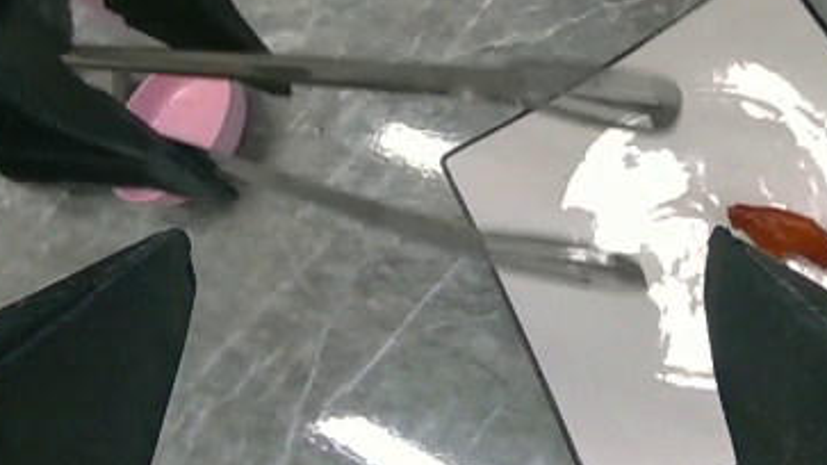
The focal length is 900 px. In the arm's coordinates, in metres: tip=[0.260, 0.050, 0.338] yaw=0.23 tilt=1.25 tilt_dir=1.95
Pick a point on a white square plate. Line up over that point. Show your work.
White square plate: pixel (784, 124)
Going straight down, the gripper lands at: (751, 390)
Error right in the picture ≈ 0.031 m
Error up in the picture ≈ 0.127 m
Picture right, in the arm's axes = (cos(yaw), sin(yaw)) = (cos(0.23), sin(0.23)) = (0.974, 0.228)
Picture up, in the arm's axes = (-sin(yaw), cos(yaw)) = (-0.228, 0.974)
Move = error right * picture right + error up * picture up = 0.031 * (0.974, 0.228) + 0.127 * (-0.228, 0.974) = (0.001, 0.131) m
New position = tip + move = (0.260, 0.050) + (0.001, 0.131) = (0.261, 0.181) m
Length of the move = sqrt(0.001^2 + 0.131^2) = 0.131 m
Already lined up (within 0.02 m)? 0.131 >= 0.02, so no
